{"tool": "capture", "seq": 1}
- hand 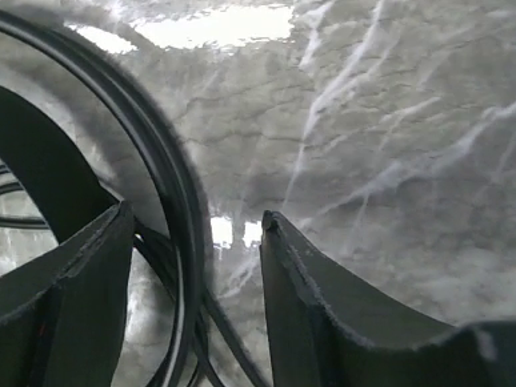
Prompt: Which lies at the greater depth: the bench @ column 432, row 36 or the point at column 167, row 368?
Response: the point at column 167, row 368

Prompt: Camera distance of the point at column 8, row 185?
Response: approximately 0.204 m

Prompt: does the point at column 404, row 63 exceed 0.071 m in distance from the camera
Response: yep

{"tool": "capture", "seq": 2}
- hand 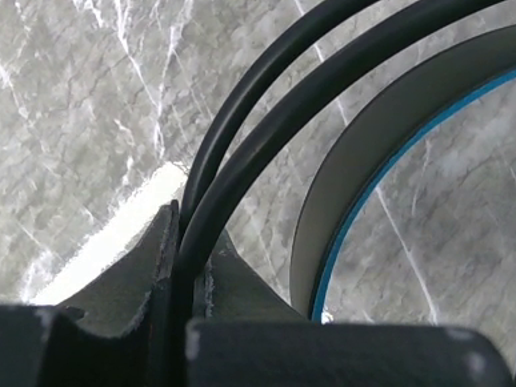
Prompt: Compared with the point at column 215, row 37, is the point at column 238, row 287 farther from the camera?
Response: nope

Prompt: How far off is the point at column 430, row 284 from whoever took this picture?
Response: approximately 0.321 m

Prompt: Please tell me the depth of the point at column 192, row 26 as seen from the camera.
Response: approximately 0.312 m

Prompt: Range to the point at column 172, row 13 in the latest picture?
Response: approximately 0.312 m

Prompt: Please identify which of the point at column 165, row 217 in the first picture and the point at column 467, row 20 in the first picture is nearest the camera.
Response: the point at column 467, row 20 in the first picture

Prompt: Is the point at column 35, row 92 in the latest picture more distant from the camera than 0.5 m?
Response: nope

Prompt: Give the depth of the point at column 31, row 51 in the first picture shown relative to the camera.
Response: approximately 0.189 m

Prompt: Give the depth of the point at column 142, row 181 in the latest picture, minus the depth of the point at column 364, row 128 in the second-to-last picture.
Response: 0.142 m

